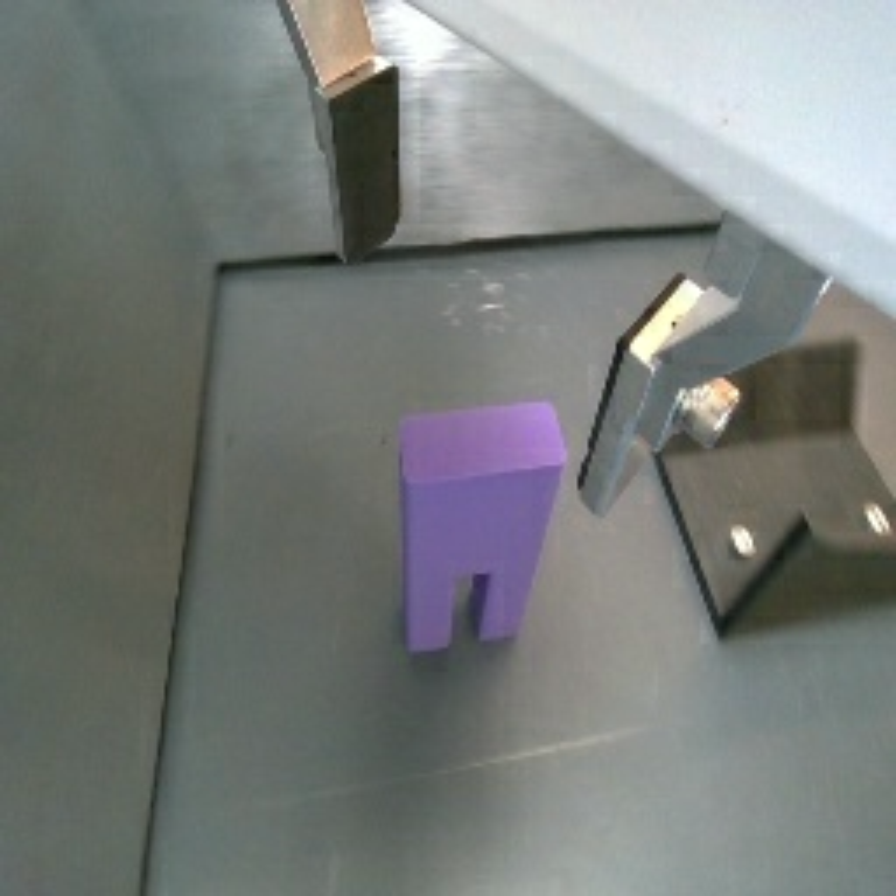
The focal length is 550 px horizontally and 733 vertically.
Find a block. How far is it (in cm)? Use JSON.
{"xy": [481, 488], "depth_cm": 17.7}
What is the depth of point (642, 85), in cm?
6.9
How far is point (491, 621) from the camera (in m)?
0.242
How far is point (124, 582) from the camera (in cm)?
23.1
